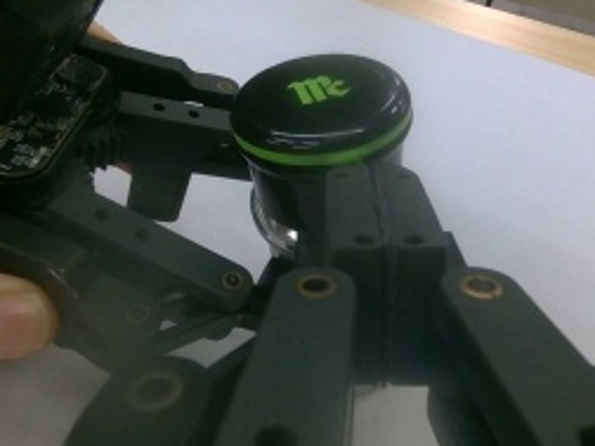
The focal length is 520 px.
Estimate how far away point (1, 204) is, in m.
0.093
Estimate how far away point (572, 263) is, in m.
0.212
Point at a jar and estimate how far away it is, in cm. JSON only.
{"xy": [322, 107], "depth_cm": 11.6}
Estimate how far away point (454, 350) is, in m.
0.077
